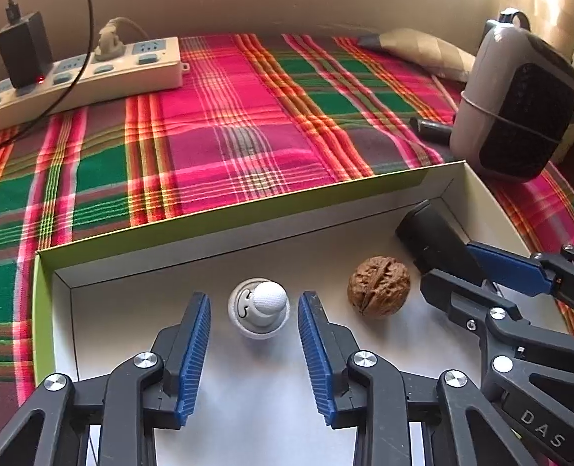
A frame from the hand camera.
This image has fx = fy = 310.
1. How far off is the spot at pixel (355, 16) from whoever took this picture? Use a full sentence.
The distance between the lens and the spot at pixel (355, 16) is 0.371 meters.
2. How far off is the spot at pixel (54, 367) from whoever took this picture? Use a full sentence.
The distance between the lens and the spot at pixel (54, 367) is 0.083 meters.
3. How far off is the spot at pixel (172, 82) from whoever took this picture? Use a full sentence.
The distance between the lens and the spot at pixel (172, 82) is 0.228 meters.
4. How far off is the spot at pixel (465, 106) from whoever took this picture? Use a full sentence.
The distance between the lens and the spot at pixel (465, 106) is 0.194 meters.
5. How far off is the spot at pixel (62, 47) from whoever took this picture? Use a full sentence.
The distance between the lens and the spot at pixel (62, 47) is 0.270 meters.
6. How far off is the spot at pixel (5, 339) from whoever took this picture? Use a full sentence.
The distance between the lens and the spot at pixel (5, 339) is 0.099 meters.
